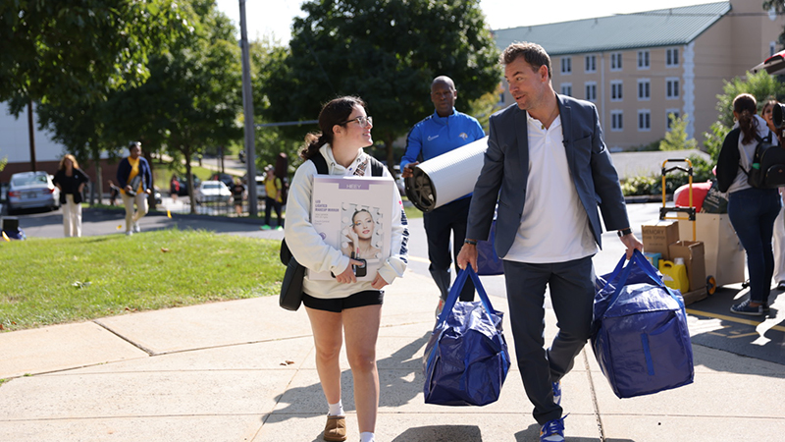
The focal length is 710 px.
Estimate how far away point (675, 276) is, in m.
6.805
